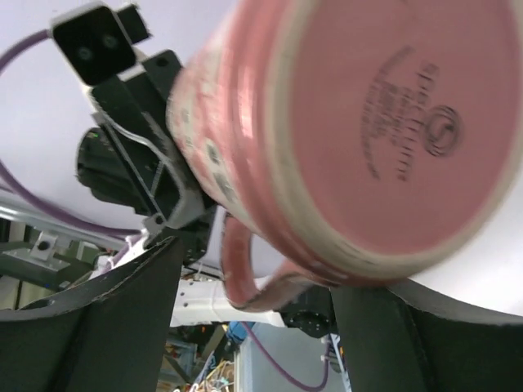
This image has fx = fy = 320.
Prompt: Where does the pink mug sit laterally compared with the fingertips, in cm?
Response: 2.1 cm to the right

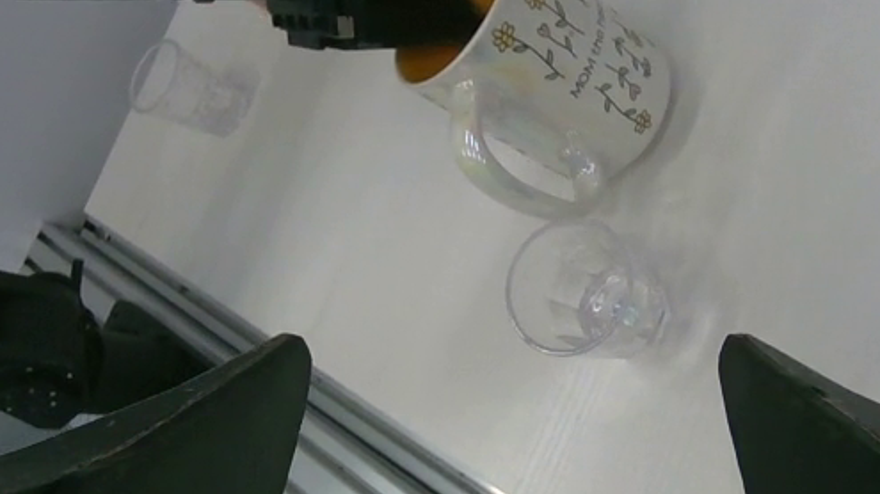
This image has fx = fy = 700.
Prompt: Where does the mug sit laterally compared with the fingertips, in cm?
Response: 1.7 cm to the right

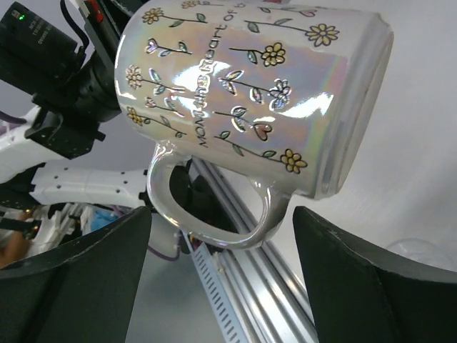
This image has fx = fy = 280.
Prompt: Where does the mug sit laterally compared with the fingertips, in cm?
Response: 1.7 cm to the right

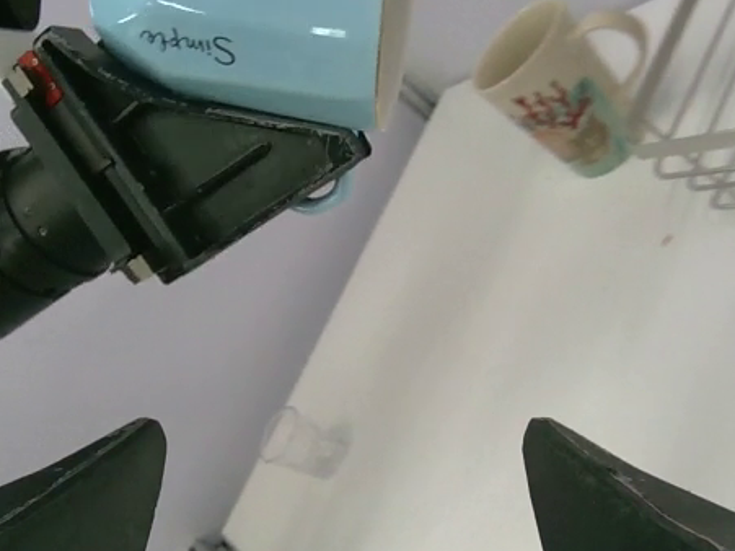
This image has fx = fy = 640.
Prompt: Where does the light blue cup sit laterally compared with the fingertips, in cm?
Response: 1.8 cm to the left

